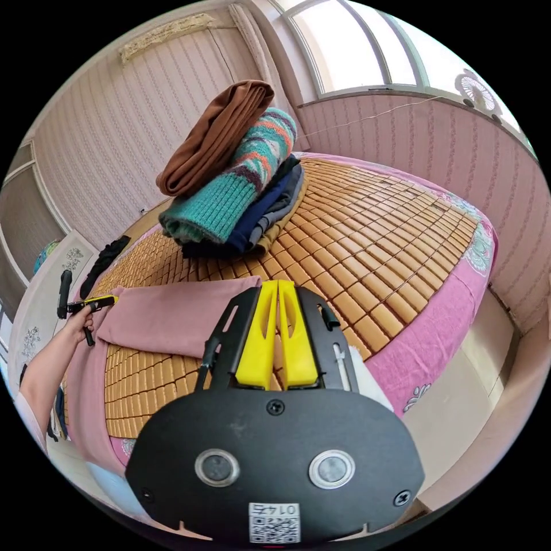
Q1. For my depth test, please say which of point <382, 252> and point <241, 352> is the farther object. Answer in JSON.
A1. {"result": "point <382, 252>"}

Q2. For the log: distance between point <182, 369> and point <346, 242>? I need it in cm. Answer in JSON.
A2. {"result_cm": 34.2}

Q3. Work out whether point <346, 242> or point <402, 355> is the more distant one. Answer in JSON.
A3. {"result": "point <346, 242>"}

